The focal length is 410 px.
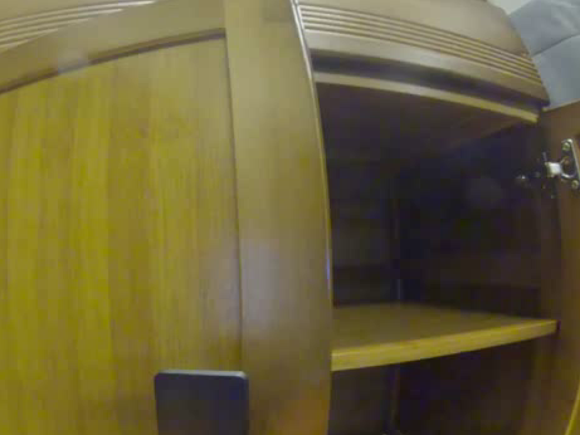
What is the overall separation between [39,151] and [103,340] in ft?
0.39

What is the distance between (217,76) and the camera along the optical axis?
0.18 metres

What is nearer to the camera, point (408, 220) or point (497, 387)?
point (497, 387)

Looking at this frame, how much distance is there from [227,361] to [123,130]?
13.3 centimetres

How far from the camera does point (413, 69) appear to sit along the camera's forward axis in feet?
1.03

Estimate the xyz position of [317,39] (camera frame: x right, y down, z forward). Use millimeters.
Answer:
(29, -159, 290)

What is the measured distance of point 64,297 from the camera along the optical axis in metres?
0.17

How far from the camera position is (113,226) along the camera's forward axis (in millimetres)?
174

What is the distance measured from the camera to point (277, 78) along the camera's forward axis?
168 millimetres

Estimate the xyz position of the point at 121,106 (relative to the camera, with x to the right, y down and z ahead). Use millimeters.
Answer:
(-81, -67, 184)

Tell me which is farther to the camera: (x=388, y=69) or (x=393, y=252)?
(x=393, y=252)

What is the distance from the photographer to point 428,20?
336 mm

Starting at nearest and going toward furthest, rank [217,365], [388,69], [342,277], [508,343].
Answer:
[217,365] → [388,69] → [508,343] → [342,277]

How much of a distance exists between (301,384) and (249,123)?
0.12m

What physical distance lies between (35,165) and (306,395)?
0.18 m

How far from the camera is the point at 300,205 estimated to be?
0.16 meters

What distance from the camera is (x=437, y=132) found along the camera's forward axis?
0.43 meters
